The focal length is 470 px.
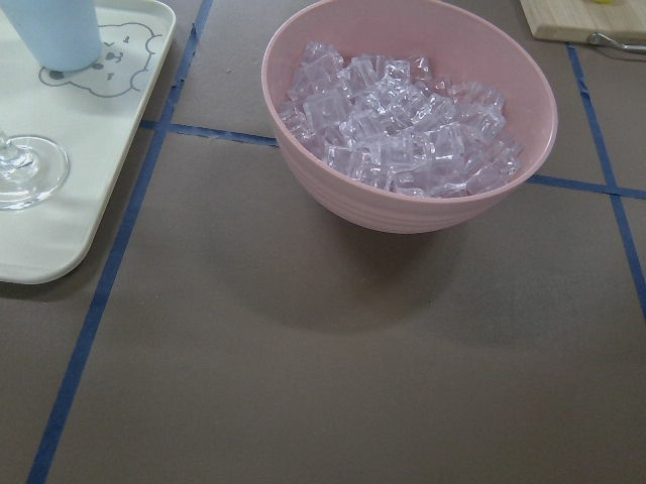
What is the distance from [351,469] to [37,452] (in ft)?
0.590

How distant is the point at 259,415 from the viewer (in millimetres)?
288

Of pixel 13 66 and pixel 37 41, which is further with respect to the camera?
pixel 13 66

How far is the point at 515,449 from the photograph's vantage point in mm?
294

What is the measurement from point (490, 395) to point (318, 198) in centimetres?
17.3

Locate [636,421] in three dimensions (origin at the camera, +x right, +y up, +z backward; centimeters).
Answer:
(20.8, -11.8, -31.1)

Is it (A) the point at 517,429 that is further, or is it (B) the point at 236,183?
(B) the point at 236,183

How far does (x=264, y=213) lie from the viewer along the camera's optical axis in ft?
1.192

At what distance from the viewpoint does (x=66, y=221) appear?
1.112 feet

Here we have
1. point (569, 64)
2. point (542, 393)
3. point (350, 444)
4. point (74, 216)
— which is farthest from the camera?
point (569, 64)

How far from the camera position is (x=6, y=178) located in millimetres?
347

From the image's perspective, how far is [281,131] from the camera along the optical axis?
0.935ft

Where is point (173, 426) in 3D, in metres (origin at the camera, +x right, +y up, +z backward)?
(-0.090, -0.108, -0.279)

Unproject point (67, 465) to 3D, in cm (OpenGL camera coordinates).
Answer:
(-14.4, -12.4, -26.3)

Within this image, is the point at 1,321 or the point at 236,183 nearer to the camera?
the point at 1,321

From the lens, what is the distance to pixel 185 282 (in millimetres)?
327

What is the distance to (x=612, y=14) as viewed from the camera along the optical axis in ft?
1.749

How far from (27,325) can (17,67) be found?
24.8cm

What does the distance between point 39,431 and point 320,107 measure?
26.7 cm

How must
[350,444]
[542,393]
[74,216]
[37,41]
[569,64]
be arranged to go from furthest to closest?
[569,64]
[37,41]
[74,216]
[542,393]
[350,444]

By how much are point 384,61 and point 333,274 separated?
17.3 centimetres

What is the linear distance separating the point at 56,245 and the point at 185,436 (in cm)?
16.3

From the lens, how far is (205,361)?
301 millimetres
